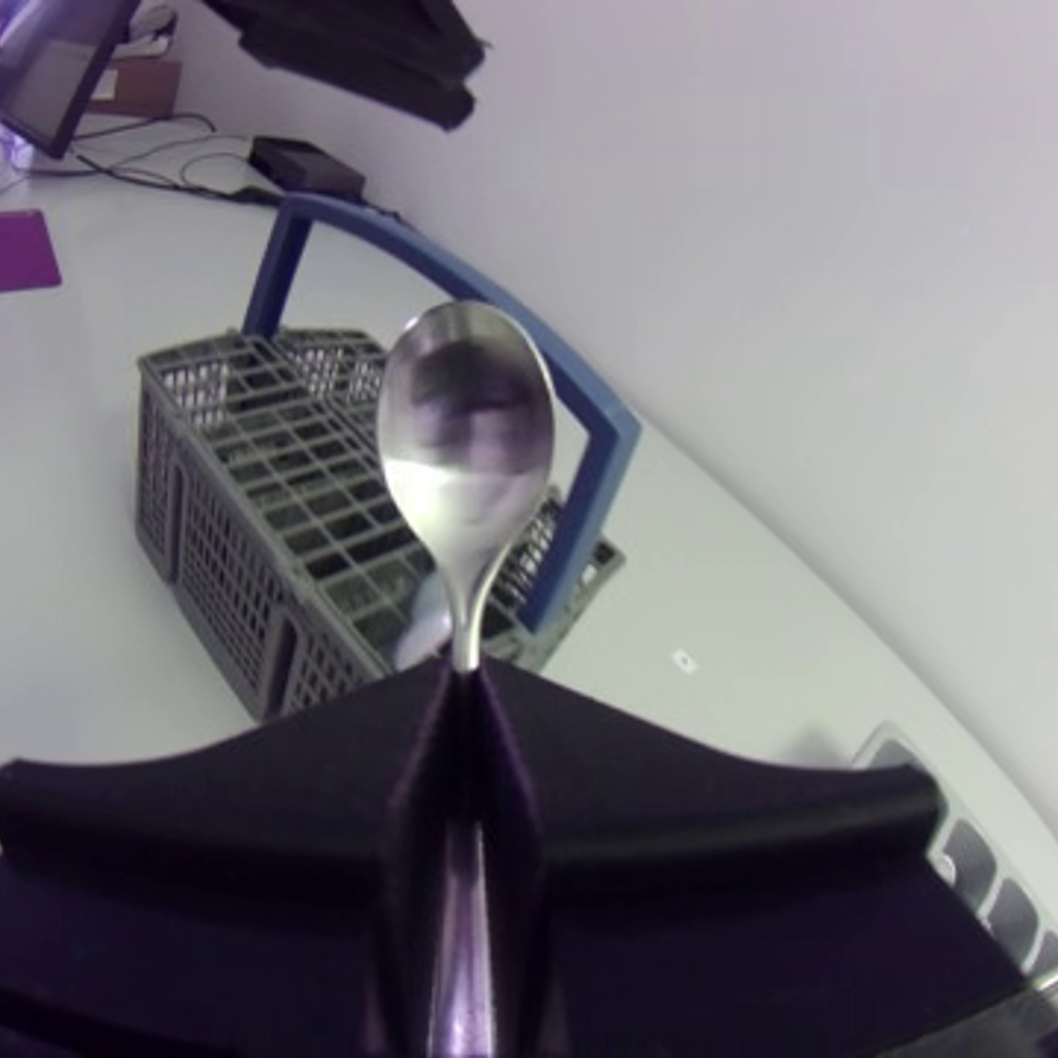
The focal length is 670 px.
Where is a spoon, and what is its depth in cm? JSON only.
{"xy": [462, 409], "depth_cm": 10.5}
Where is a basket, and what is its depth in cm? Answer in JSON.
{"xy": [295, 562], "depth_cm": 23.6}
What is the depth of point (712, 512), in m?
0.63
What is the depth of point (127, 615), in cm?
32.1
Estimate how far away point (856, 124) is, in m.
0.49
